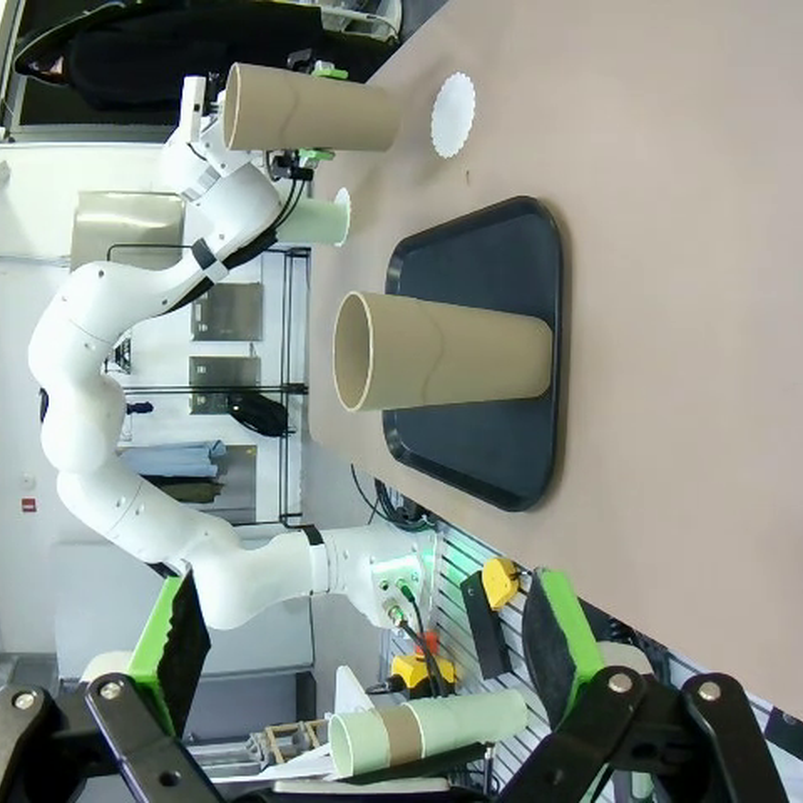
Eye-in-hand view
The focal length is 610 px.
Would you say the tan cup near (407,352) is wider than 20 cm?
Answer:
No.
Can u tell how long the tan cup near (407,352) is
In centimetres, please. Use a full sentence.
Answer:
The span of the tan cup near (407,352) along its longest direction is 16.8 cm.
Please report the distance between the lens and the tan cup near (407,352). In centimetres, please. Use a full sentence.
Answer:
The camera's distance to the tan cup near (407,352) comes out to 39.8 cm.
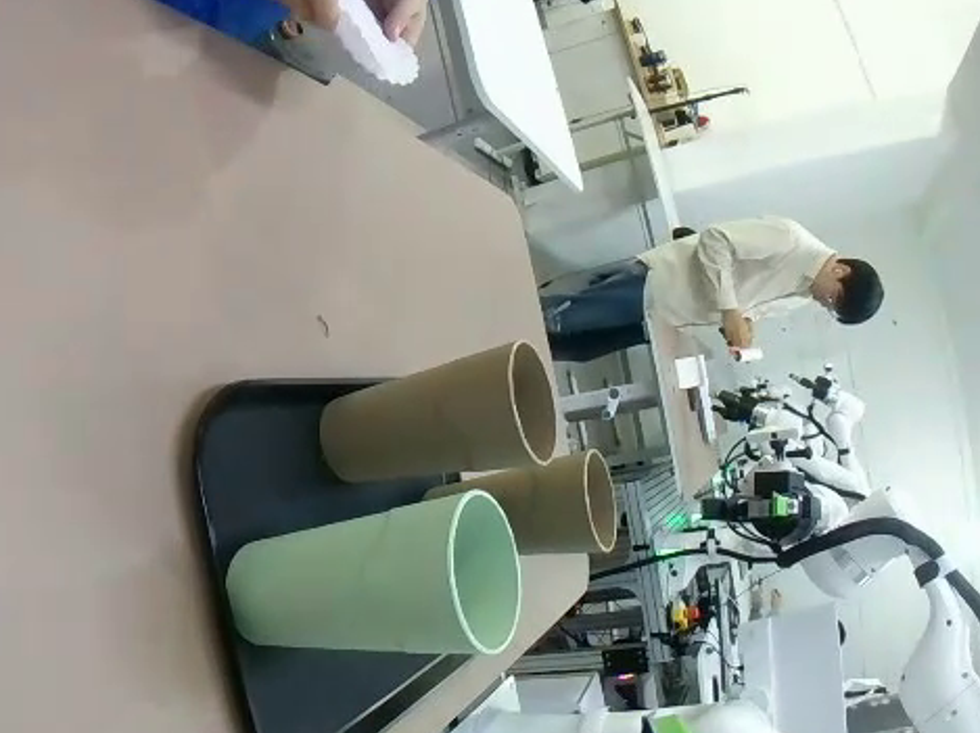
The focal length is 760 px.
Would you say the mint cup near (418,579) is wider than 5 cm?
Answer:
Yes.
Can u tell how long the mint cup near (418,579) is
In centimetres, please. Use a full sentence.
Answer:
The span of the mint cup near (418,579) along its longest direction is 17.0 cm.
Please report the distance between the lens and the mint cup near (418,579). In centimetres, please. Use a full sentence.
Answer:
The camera's distance to the mint cup near (418,579) comes out to 36.2 cm.
